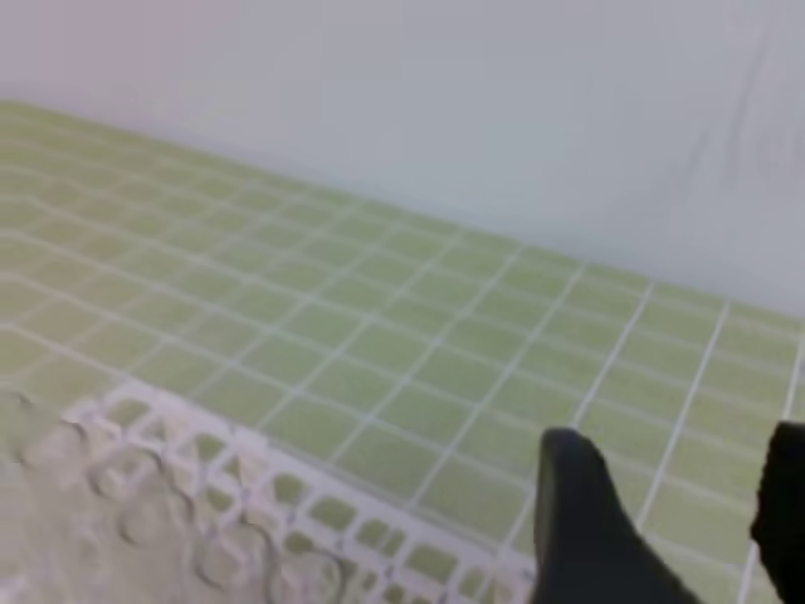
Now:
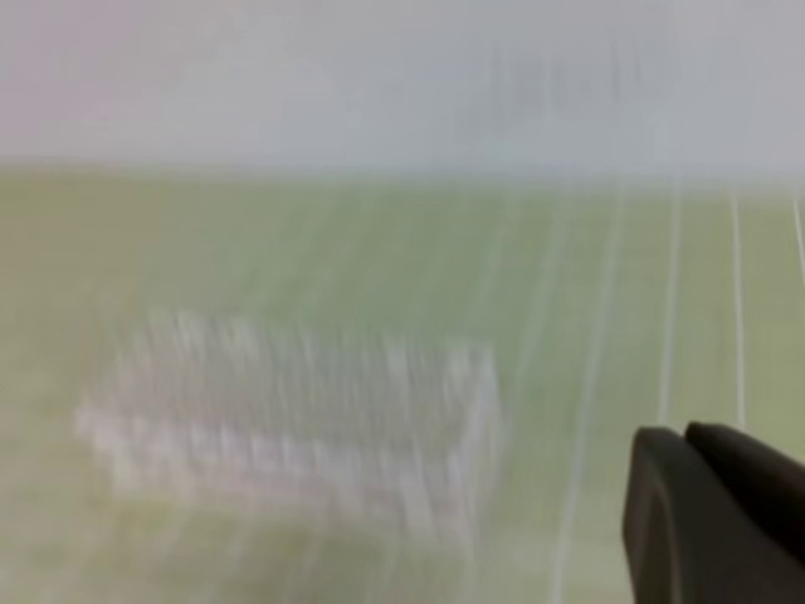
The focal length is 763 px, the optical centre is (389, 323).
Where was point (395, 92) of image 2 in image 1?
[585, 167]
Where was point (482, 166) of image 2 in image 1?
[687, 294]
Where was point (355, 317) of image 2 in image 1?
[467, 481]
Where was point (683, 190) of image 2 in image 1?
out of view
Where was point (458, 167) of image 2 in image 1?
[650, 288]
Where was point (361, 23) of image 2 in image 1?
[563, 63]
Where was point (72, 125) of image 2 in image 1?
[164, 137]
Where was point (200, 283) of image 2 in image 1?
[249, 367]
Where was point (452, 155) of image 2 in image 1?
[644, 269]
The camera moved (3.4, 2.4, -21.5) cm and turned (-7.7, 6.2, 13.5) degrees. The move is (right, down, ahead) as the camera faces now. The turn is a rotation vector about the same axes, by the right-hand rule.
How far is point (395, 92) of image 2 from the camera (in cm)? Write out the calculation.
Same point in image 1: (585, 167)
Lens distortion: small
With the camera's turn undone = (585, 167) rotated by (7.7, -6.2, -13.5) degrees = (451, 28)
Disparity in y = 28 - 92 = -64 px
Pixels from centre = 28 - 323 = -295 px
Depth = (focal length * move down - pixels from centre * move ahead) / disparity = (763 * 2.4 - (-295) * (-21.5)) / (-64) = (1831.2 - 6342.5) / (-64) = -4511.3 / (-64) = 70.5 cm
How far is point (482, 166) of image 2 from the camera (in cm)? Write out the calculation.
Same point in image 1: (687, 294)
Lens distortion: small
With the camera's turn undone = (687, 294) rotated by (7.7, -6.2, -13.5) degrees = (574, 135)
Disparity in x = 574 - 482 = 92 px
Pixels from centre = 574 - 389 = 185 px
Depth = (focal length * move right - pixels from centre * move ahead) / disparity = (763 * 3.4 - 185 * (-21.5)) / 92 = (2594.2 - (-3977.5)) / 92 = 6571.7 / 92 = 71.4 cm
